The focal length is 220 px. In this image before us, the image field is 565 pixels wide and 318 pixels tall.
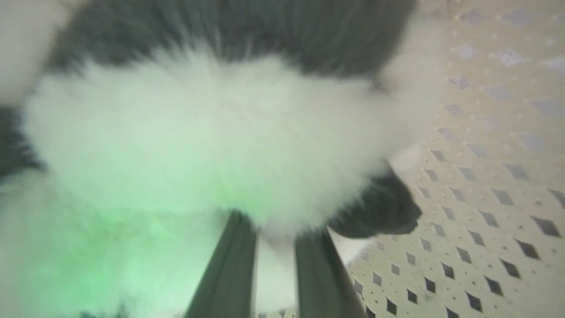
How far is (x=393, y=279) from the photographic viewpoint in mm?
118

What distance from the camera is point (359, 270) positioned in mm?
133

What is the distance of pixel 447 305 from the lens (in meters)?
0.095

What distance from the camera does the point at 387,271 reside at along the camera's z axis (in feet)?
0.400
